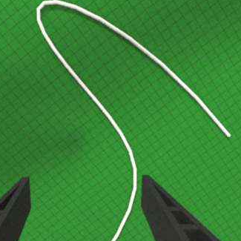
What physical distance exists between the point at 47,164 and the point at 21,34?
0.128 metres

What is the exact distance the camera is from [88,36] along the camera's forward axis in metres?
0.199

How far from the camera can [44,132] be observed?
8.25 inches

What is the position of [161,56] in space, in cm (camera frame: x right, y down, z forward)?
(3.8, -6.2, 21.7)

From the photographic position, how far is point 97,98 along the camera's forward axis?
0.213 metres

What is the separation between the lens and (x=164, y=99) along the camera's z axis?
8.91 inches

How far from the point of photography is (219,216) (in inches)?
10.52

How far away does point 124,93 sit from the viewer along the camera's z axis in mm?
217

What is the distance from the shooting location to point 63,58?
0.652 ft

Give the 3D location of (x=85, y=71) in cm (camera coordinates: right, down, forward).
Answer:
(-3.4, -4.7, 20.5)

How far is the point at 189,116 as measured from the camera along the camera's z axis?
0.771ft

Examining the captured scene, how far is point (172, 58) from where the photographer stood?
219 millimetres

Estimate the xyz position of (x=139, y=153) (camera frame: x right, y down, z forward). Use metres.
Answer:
(0.018, 0.033, 0.233)
